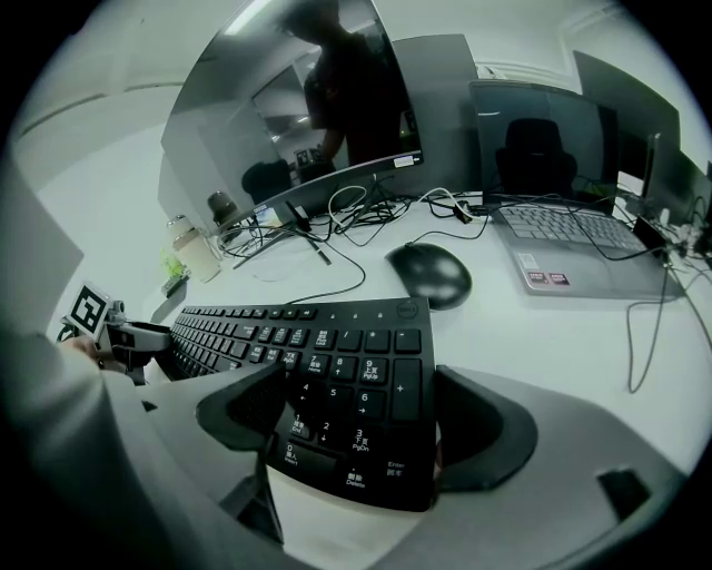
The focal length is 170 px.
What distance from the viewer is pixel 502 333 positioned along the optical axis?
106 mm

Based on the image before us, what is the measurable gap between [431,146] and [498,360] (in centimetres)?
38.2

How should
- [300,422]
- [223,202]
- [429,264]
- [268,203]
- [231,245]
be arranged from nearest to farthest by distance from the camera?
[300,422]
[429,264]
[268,203]
[223,202]
[231,245]

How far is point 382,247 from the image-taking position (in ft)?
0.807

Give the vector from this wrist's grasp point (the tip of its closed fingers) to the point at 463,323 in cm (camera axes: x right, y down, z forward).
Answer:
(9.5, -1.9, 1.9)

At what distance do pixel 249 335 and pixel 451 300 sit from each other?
0.176 metres

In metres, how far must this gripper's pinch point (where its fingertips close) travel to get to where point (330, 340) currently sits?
0.019

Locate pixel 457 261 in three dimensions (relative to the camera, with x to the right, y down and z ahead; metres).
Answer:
(0.095, -0.021, 0.146)

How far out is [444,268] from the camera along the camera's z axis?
0.467 feet

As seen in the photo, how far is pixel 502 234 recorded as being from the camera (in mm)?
180

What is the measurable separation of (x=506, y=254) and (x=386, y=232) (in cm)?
18.4

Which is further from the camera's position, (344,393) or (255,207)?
(255,207)

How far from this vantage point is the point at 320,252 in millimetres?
280

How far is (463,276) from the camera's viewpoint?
134 mm

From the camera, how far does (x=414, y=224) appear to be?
0.274m

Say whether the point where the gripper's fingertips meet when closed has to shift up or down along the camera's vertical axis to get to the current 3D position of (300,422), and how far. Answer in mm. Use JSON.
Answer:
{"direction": "down", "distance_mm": 35}

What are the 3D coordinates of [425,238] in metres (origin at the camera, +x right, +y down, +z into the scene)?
(0.100, -0.066, 0.233)

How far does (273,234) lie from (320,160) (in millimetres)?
340

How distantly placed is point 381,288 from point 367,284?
0.73 inches

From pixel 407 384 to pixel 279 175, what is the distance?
32.1cm

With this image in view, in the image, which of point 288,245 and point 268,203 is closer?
point 268,203

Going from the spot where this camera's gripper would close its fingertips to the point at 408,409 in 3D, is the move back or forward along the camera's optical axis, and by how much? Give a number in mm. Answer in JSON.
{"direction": "back", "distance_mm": 26}

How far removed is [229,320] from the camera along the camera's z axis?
5.81 inches

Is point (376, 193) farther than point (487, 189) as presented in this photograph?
Yes

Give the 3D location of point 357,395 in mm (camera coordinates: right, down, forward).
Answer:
(0, 69, 92)

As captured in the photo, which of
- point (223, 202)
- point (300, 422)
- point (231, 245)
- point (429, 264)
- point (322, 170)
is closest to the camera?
point (300, 422)

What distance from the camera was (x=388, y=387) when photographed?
3.63 inches
